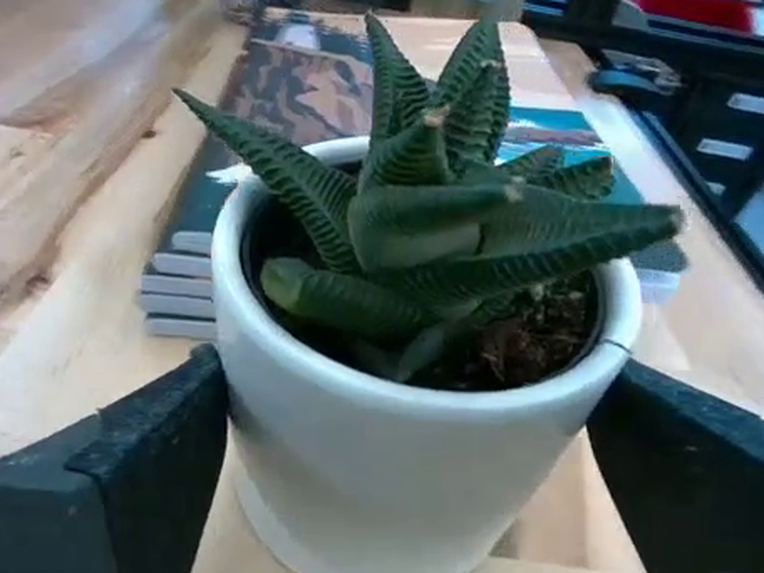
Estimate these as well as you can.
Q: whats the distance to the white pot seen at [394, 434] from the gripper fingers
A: 0.037 meters
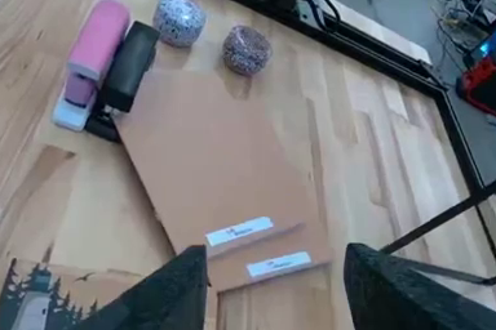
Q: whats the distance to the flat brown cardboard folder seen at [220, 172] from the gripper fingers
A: 0.349 meters
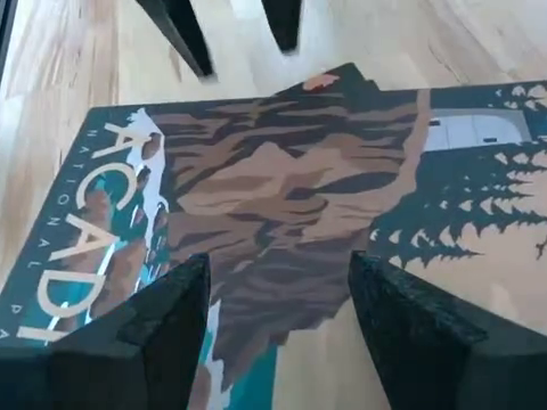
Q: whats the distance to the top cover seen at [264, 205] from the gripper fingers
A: 0.072 meters
